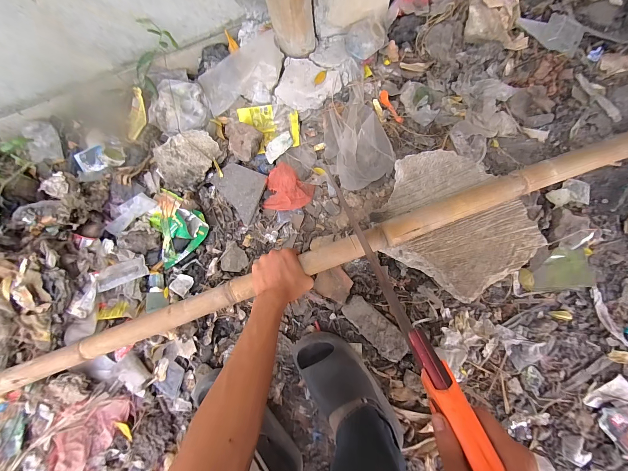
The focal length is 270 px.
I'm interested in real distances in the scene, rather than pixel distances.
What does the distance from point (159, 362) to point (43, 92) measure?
71.9 cm

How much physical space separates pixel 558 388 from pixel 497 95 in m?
0.64

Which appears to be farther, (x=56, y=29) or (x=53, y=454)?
(x=53, y=454)

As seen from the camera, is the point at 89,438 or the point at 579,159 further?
the point at 89,438

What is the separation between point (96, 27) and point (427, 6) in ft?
2.35

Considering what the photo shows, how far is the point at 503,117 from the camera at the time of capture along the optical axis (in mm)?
616

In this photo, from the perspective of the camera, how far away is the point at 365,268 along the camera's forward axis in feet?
1.96

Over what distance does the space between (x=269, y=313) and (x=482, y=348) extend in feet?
1.50

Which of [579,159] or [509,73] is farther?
[509,73]

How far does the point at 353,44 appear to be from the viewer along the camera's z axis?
0.64 m

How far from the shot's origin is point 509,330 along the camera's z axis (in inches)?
22.13

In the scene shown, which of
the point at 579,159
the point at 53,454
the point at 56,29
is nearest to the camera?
the point at 579,159

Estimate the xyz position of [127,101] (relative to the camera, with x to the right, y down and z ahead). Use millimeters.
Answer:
(-476, -343, 691)

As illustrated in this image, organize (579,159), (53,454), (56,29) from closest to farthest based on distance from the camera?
1. (579,159)
2. (56,29)
3. (53,454)

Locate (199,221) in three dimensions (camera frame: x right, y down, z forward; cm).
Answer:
(-28.7, -3.4, 67.7)

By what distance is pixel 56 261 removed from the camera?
0.60 meters

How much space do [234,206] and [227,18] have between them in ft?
1.39

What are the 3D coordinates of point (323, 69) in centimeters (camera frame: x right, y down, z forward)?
(2.2, -39.1, 64.0)

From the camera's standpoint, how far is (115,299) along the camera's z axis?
0.66 meters

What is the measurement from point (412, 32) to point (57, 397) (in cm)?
115.9

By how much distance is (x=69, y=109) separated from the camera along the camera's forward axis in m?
0.70

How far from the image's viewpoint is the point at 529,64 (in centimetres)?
62.8

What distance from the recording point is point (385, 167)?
24.50 inches
